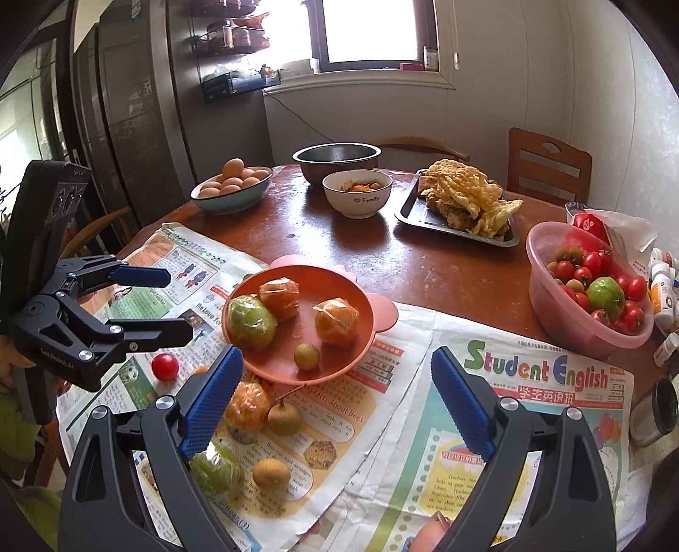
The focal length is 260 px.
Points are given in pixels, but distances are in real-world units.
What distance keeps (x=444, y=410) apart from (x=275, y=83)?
123.6 centimetres

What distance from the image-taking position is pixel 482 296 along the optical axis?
27.2 cm

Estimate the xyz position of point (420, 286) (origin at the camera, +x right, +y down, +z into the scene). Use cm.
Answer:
(9.8, 0.7, 29.3)

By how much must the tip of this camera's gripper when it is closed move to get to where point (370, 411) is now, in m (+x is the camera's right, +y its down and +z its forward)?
(0.026, 0.068, 0.059)

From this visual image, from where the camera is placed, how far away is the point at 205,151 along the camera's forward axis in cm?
81.6

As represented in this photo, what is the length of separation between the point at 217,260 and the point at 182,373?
0.18m

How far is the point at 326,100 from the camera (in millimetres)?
1016

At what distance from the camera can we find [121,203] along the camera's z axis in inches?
36.06

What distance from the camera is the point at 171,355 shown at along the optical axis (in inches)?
8.52

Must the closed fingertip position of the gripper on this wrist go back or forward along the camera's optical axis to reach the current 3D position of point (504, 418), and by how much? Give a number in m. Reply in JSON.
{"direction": "back", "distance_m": 0.069}

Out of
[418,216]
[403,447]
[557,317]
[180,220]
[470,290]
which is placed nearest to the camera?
[403,447]

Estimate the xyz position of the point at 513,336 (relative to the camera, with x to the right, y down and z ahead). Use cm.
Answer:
(17.4, 5.5, 21.0)

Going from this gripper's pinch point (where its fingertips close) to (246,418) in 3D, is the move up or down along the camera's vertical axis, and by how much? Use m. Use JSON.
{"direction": "down", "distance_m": 0.064}

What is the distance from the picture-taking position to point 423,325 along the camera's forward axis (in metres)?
0.25

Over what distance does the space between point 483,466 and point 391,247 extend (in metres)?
0.29

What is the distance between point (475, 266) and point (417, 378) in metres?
0.19

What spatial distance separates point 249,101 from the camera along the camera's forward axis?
3.078 feet

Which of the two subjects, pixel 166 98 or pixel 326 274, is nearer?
pixel 326 274

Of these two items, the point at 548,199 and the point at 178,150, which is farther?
the point at 548,199

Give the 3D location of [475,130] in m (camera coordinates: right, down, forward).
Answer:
(0.622, -0.671, 0.904)

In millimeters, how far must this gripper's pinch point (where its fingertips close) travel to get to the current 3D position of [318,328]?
93

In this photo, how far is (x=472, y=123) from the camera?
0.89 m

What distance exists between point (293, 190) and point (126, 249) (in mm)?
406

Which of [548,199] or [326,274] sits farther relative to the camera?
[548,199]

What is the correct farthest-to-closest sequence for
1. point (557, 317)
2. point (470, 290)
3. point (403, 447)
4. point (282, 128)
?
1. point (282, 128)
2. point (470, 290)
3. point (557, 317)
4. point (403, 447)

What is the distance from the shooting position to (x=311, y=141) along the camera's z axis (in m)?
1.16

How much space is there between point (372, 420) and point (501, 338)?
14.6 cm
